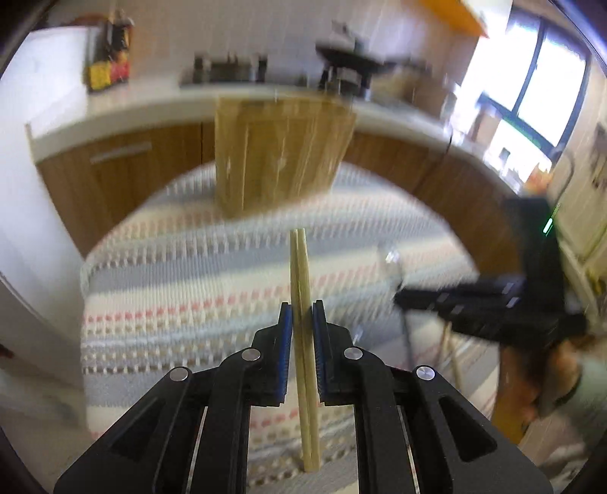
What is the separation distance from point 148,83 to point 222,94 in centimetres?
31.3

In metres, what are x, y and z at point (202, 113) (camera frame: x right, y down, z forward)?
(-0.184, -0.252, 0.338)

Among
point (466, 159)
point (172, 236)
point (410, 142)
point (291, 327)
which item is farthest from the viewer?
point (466, 159)

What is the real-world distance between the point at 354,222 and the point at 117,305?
0.331 metres

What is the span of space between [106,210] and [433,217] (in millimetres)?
720

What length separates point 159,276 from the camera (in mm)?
216

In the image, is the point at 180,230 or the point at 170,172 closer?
the point at 180,230

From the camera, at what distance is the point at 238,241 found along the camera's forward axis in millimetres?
270

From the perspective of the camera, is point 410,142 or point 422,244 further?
point 410,142

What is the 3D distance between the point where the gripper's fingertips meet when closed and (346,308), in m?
0.128

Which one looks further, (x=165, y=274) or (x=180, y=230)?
(x=180, y=230)

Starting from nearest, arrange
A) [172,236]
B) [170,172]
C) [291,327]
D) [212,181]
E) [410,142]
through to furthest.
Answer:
[291,327]
[172,236]
[212,181]
[170,172]
[410,142]

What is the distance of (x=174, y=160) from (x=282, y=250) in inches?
12.60

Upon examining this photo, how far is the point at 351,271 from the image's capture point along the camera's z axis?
28.1 centimetres

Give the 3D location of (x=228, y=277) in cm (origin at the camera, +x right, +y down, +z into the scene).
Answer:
(-7.9, 2.7, 23.7)

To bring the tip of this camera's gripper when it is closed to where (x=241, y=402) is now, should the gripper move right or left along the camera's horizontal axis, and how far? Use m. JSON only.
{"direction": "left", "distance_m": 0.018}

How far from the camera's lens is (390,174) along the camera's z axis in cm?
71.0

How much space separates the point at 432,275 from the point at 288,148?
270 mm

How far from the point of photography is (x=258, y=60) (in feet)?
1.734

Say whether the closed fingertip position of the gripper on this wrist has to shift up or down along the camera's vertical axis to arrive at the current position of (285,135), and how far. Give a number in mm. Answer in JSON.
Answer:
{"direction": "up", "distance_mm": 159}

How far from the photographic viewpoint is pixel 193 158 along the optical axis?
1.352 feet

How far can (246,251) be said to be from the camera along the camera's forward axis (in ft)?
0.864

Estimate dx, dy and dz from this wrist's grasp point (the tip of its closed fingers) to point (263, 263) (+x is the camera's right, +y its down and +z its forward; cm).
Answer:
(-4.5, -2.2, 12.8)

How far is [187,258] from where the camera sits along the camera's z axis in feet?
0.781

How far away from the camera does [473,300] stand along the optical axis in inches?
6.62

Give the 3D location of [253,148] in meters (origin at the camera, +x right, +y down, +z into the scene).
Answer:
(-0.052, -0.106, 0.218)

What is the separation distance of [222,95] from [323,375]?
0.440 m
